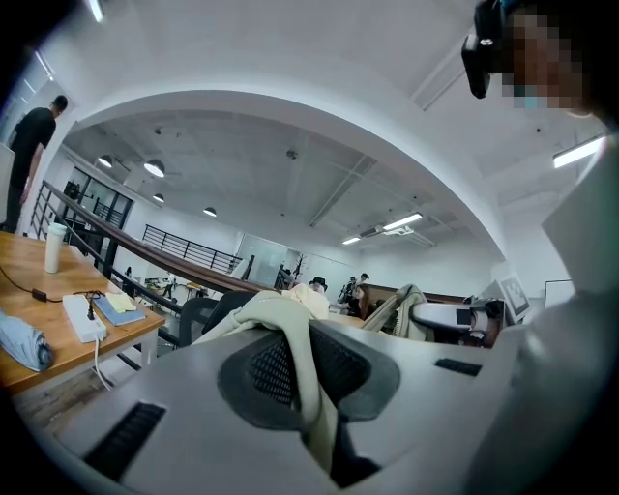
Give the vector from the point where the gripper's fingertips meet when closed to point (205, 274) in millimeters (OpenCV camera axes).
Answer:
(-462, 65, 460)

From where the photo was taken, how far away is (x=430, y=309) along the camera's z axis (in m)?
0.134

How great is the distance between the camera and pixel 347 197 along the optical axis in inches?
151.33

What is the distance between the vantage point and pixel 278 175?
3739 mm

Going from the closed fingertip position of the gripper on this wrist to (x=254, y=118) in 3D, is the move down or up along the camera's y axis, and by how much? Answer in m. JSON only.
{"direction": "up", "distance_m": 2.518}

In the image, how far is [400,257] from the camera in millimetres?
4587

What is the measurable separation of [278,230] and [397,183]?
13.677 feet

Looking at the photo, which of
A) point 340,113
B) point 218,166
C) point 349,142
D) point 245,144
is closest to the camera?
point 340,113

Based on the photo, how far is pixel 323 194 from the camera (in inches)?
163.75

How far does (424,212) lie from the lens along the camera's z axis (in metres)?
2.987

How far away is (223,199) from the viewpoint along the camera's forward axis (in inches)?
200.48

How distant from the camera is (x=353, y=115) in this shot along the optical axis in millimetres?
816

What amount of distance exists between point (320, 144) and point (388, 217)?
9.542 feet

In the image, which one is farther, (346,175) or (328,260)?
(328,260)

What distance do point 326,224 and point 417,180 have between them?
15.426 feet

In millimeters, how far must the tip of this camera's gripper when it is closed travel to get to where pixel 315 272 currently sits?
5386

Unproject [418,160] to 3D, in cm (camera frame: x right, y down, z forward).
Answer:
(87.9, -69.5, 88.0)

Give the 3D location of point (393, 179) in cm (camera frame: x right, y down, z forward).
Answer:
(187.4, -149.1, 272.6)

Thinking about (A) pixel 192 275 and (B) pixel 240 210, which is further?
(B) pixel 240 210

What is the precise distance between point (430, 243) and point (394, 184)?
2.135 m

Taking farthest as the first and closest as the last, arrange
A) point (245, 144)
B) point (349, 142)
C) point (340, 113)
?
1. point (245, 144)
2. point (349, 142)
3. point (340, 113)

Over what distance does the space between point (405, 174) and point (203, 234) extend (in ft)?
20.774

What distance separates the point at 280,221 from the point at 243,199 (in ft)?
5.571

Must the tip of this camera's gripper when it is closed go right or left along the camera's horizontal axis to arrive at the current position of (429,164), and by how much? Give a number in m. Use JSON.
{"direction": "right", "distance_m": 1.041}

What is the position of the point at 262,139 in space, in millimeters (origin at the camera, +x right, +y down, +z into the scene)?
(-955, -2333, 2642)

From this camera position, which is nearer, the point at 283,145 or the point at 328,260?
the point at 283,145

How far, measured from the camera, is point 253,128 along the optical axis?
236.7 centimetres
